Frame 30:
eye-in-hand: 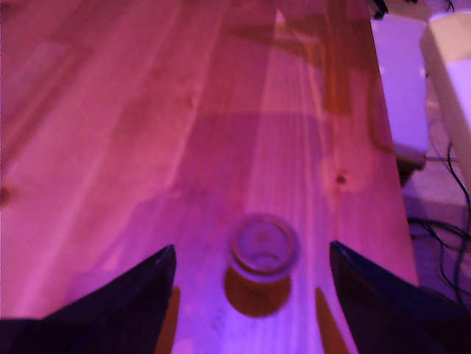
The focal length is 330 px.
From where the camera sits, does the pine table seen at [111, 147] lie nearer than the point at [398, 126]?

Yes

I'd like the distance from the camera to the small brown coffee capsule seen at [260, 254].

It's 0.134 metres away.

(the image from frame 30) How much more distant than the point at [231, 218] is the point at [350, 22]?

The point at [350, 22] is 0.126 metres farther back.

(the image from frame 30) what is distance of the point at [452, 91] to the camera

0.216 metres or so.

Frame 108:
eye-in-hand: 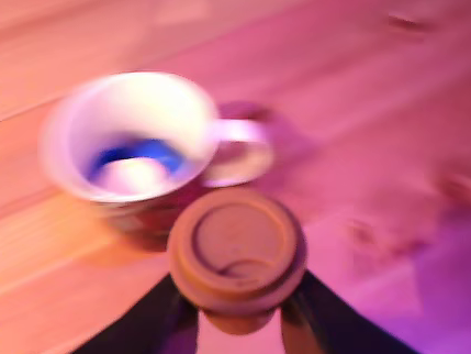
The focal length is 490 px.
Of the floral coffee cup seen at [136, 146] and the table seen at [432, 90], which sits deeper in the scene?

I think the table.

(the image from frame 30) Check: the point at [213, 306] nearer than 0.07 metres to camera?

No

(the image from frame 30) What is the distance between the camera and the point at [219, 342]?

That's 0.137 metres.

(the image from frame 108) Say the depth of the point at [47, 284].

Roughly 0.299 metres from the viewpoint.

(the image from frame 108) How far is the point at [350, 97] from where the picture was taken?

I'd say 0.368 metres.

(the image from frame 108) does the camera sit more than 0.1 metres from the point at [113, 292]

Yes

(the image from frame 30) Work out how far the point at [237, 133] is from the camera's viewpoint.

Approximately 0.210 metres.

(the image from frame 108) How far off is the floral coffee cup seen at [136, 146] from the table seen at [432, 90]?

0.219 metres

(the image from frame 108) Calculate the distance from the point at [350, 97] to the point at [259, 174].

I get 0.095 metres.

